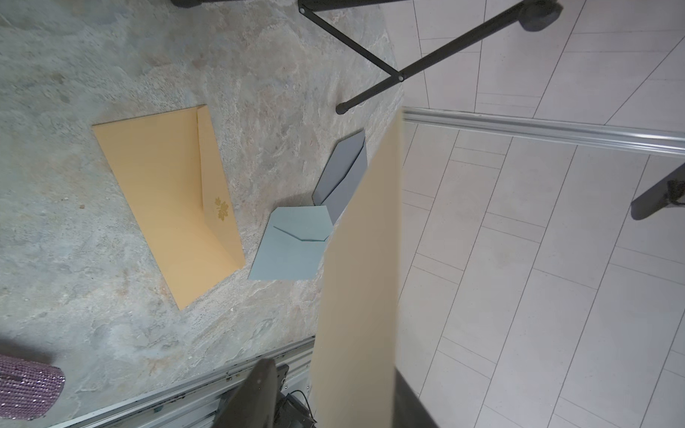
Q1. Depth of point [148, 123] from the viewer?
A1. 233mm

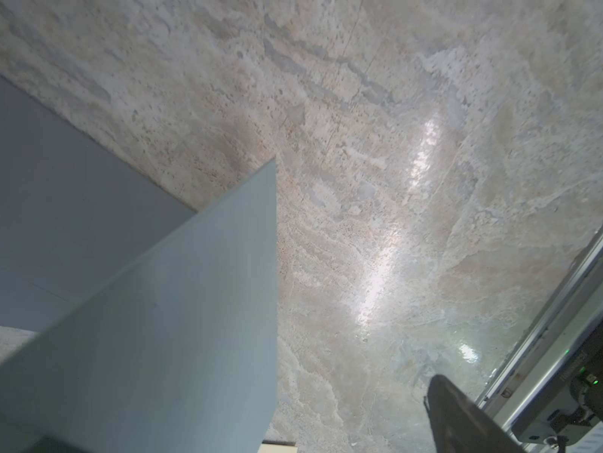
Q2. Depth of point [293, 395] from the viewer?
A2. 228mm

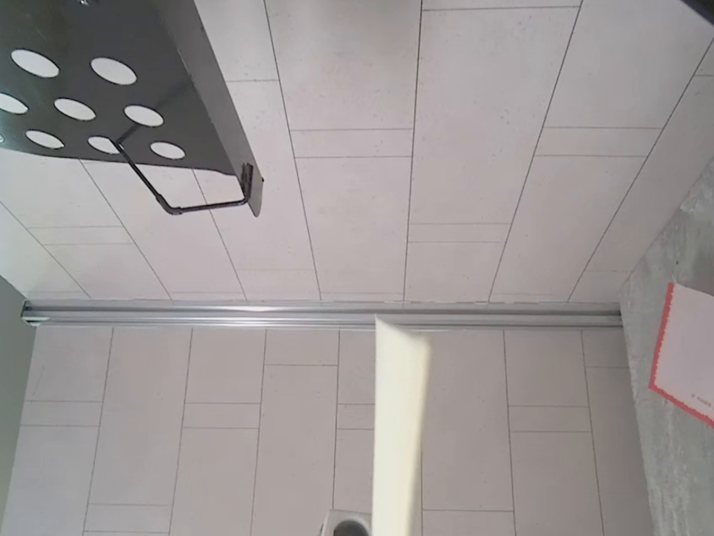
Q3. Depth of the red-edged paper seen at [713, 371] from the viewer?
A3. 589mm

